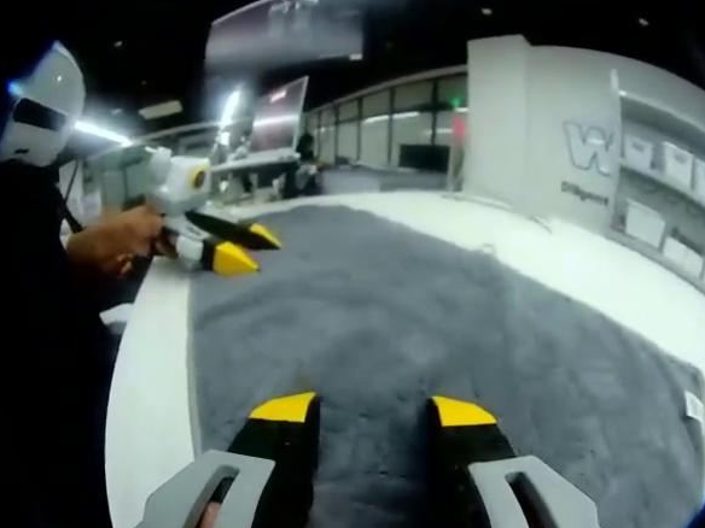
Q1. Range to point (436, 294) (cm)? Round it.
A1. 22cm

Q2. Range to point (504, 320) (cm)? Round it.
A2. 18cm

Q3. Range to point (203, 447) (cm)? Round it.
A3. 8cm

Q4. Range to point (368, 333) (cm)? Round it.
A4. 17cm

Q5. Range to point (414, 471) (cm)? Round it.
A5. 8cm

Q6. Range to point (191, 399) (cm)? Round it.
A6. 11cm

